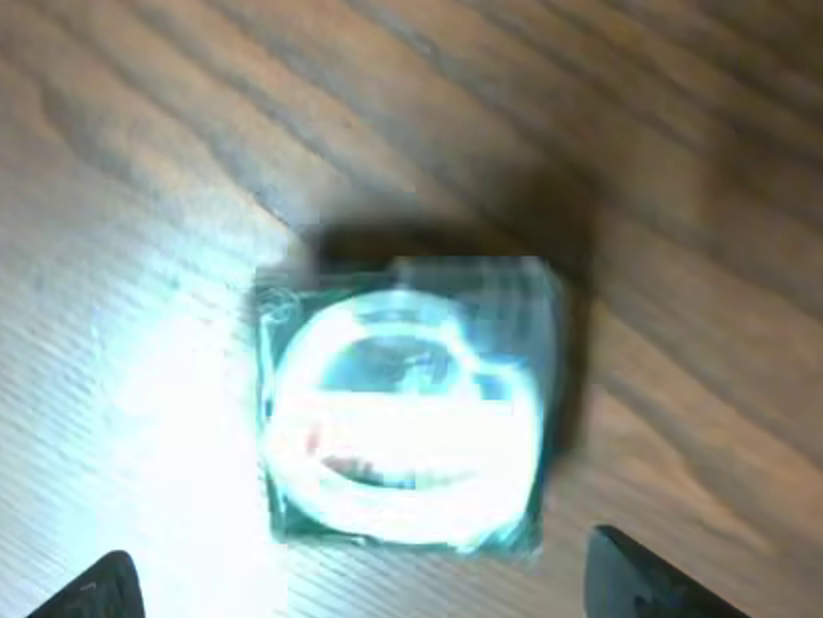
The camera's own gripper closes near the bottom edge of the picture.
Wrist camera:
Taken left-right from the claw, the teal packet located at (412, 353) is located 1.4 cm to the right.
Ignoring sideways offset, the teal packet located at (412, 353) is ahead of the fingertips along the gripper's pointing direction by 5.0 cm.
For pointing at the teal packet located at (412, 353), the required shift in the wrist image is up.
